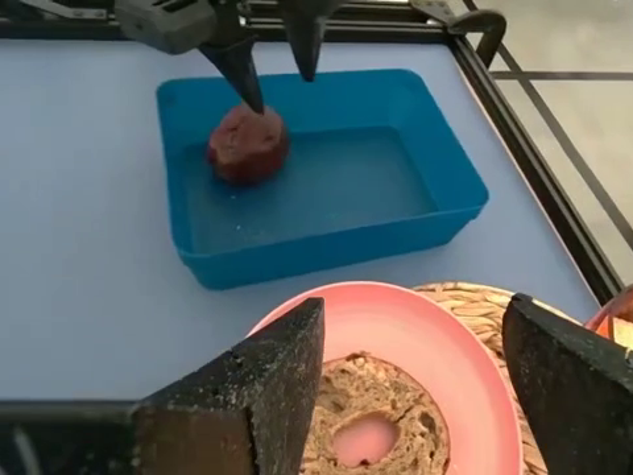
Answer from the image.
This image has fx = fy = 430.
The arm nudges the bagel at (368, 409) directly toward the small dark-red fruit at (247, 143). In which image direction does the bagel at (368, 409) move, right or left?
A: right
B: left
B
If objects are stored in an array ordered by image column, with index 0 at the left, which gets the last index: the small dark-red fruit at (247, 143) or the bagel at (368, 409)?
A: the bagel
B: the small dark-red fruit
A
Is the strip of image to the left of the pink plate at (454, 348) wider than the strip to its right?
A: no
B: yes
B
